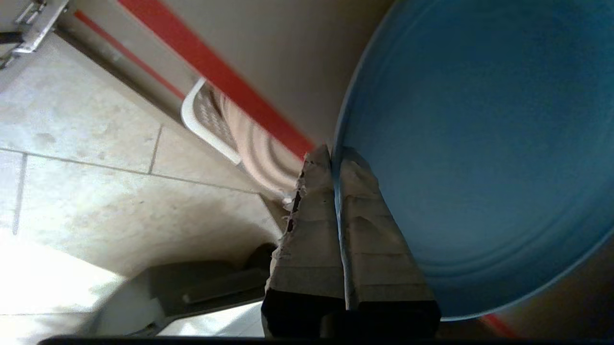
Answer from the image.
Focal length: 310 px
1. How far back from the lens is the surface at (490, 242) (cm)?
roughly 21.7 cm
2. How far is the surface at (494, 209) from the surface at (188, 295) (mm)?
roughly 453 mm
